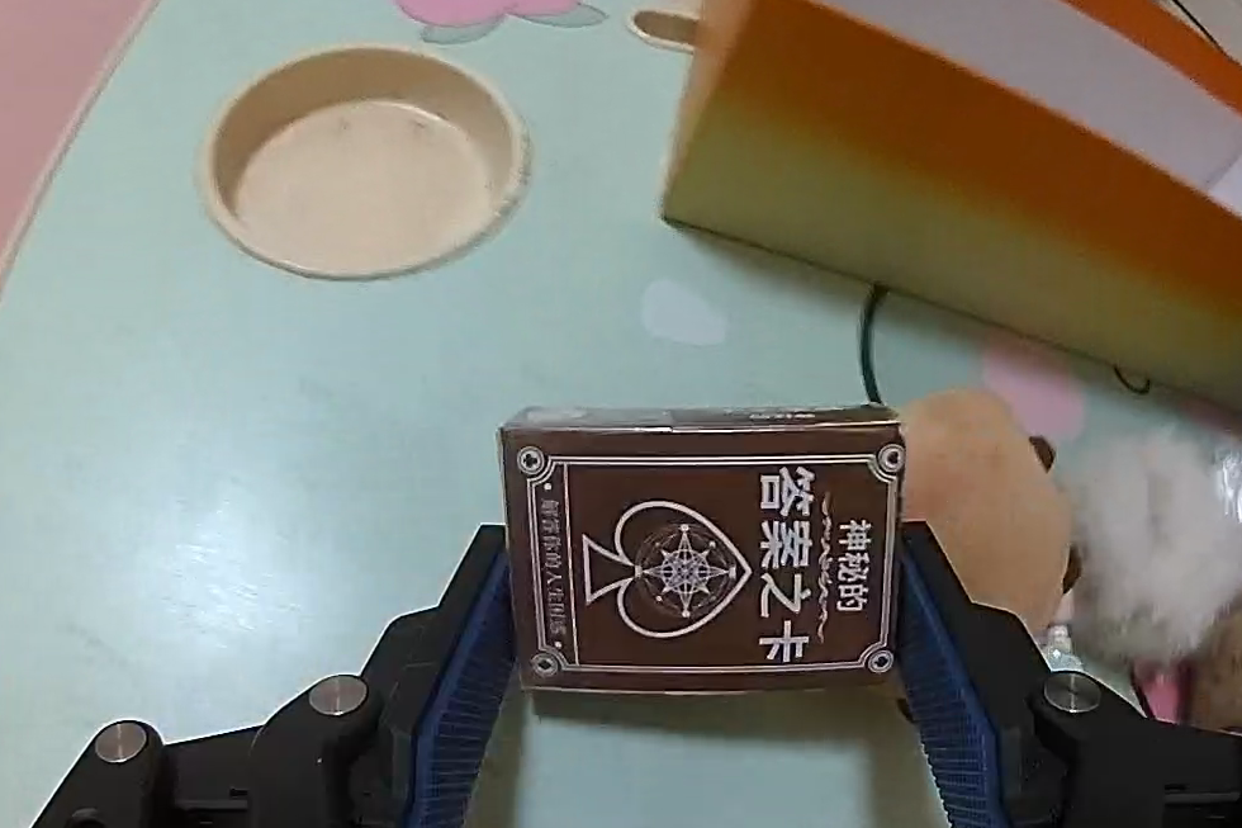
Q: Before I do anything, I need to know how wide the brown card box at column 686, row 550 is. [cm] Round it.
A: Approximately 5 cm.
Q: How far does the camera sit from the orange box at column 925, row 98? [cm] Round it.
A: Approximately 14 cm.
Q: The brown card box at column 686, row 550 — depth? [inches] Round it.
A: Approximately 4 in.
